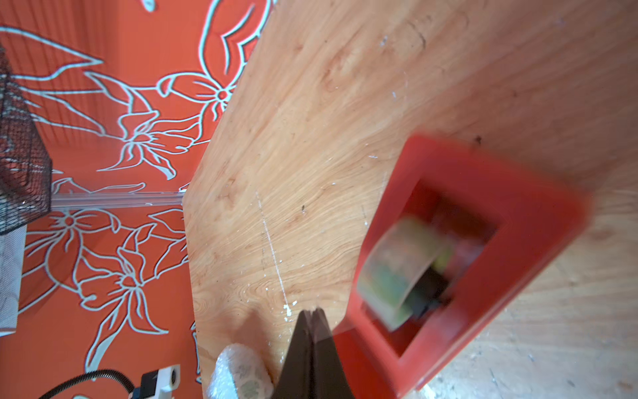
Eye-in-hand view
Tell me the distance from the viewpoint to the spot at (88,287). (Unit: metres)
0.626 m.
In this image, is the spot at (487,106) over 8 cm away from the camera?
yes
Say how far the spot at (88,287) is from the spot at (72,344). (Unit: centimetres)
I'd say 13.0 cm.
